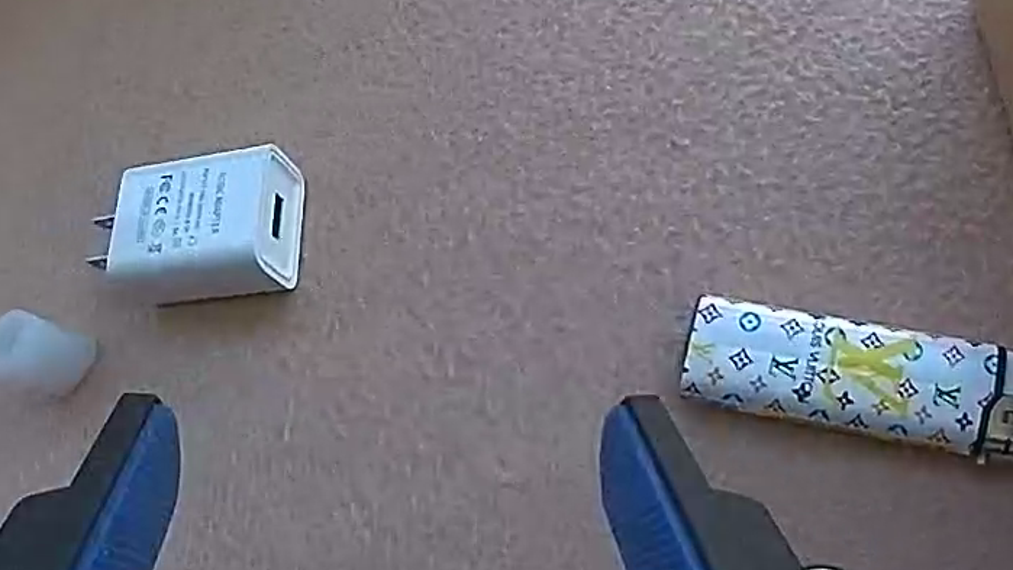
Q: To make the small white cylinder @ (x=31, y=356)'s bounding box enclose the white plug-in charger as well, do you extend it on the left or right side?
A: right
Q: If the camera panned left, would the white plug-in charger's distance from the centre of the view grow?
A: no
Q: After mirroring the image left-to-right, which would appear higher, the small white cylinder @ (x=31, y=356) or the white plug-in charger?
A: the white plug-in charger
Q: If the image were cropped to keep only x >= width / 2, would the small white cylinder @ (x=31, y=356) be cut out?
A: yes
